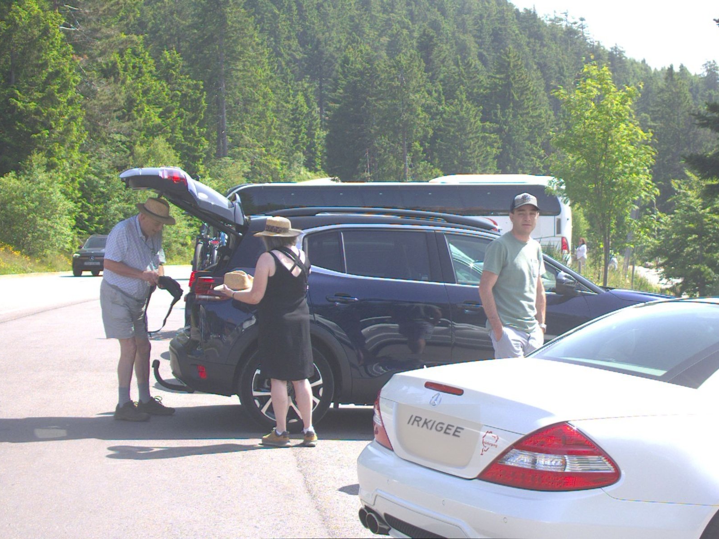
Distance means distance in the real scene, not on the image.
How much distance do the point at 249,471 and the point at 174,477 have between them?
54 cm

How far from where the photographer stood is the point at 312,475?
9.57 metres

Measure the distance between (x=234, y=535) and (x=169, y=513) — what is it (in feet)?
2.50

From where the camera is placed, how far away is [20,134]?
79.5 meters

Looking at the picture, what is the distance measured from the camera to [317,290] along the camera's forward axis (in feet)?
34.9

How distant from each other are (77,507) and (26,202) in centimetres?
6510

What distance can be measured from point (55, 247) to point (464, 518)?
234 ft

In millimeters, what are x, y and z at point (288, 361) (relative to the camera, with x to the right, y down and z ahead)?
(-486, 624, 10551)

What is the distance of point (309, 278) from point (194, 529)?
2972mm

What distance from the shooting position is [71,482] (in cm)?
920

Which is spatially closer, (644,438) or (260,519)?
(644,438)

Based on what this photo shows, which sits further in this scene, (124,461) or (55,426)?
(55,426)

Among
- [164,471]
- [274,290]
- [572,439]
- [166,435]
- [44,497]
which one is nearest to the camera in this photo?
[572,439]

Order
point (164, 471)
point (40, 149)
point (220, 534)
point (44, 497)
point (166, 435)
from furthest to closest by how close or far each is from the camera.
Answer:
1. point (40, 149)
2. point (166, 435)
3. point (164, 471)
4. point (44, 497)
5. point (220, 534)

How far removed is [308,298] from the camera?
417 inches

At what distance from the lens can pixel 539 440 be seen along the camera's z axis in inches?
213

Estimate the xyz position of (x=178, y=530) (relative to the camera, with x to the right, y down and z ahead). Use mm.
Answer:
(-918, 1317, 7829)

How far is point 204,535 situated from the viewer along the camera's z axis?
25.6 ft

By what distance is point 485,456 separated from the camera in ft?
18.5

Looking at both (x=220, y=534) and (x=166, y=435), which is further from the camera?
(x=166, y=435)

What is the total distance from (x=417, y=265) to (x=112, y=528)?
194 inches

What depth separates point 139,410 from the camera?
11958mm

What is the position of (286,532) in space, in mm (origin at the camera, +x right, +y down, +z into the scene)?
(-371, 1321, 7777)
